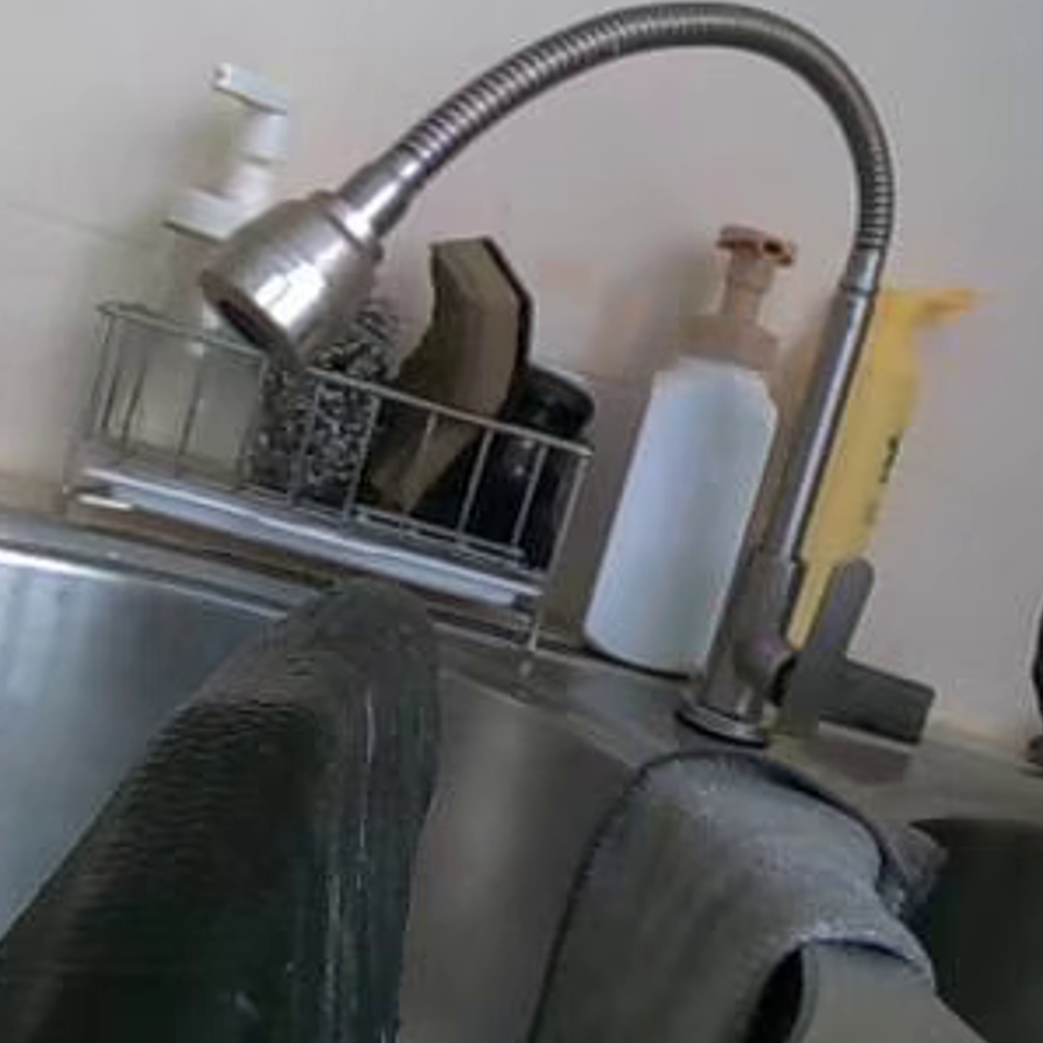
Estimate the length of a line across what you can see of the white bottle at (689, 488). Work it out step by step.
Actual size ≈ 18.8 cm
Opposite edges: (639, 662), (764, 235)
Size in the image = √((764 − 639)² + (662 − 235)²) = 445 px
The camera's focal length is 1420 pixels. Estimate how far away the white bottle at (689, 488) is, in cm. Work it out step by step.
Depth = focal length × actual size / size in the image = 1420 × 18.8 / 445 = 60.0 cm
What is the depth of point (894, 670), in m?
0.678
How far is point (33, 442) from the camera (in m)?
0.624
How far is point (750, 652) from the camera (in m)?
0.546
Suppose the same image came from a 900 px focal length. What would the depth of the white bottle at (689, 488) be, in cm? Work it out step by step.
Depth = focal length × actual size / size in the image = 900 × 18.8 / 445 = 38.0 cm
